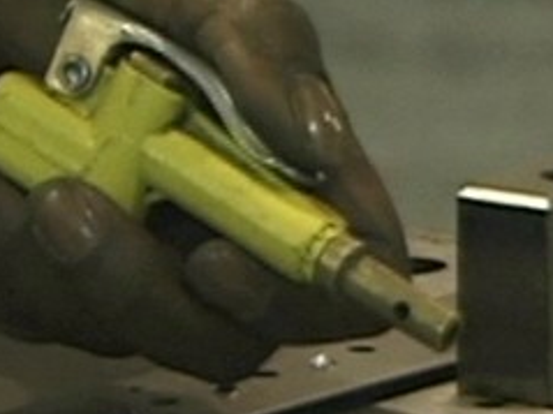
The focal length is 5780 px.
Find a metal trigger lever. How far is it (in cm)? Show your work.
Position in the image: (130, 33)
Edges: (65, 24), (320, 174)
Apparent size = sqrt((320 - 65)**2 + (174 - 24)**2) = 296 px
Real size ~ 5.9 cm
Distance from the camera = focal length * real size / apparent size = 5780 * 5.9 / 296 = 115.2 cm
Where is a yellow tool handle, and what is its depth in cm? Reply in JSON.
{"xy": [195, 179], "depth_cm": 113.4}
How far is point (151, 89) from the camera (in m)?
1.14
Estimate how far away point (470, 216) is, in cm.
130.7
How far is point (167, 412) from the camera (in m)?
1.29
